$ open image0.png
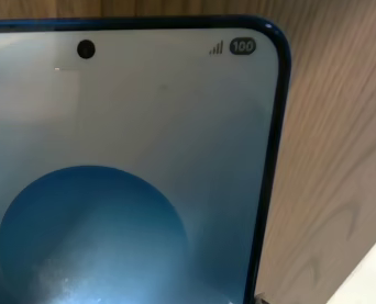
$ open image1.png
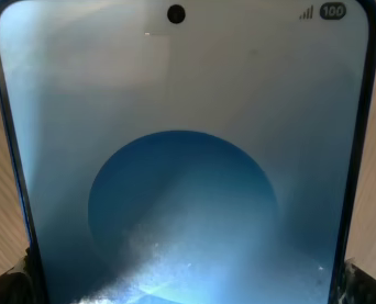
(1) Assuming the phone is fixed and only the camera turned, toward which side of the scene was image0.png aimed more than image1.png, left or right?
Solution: right
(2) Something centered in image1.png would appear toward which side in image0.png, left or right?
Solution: left
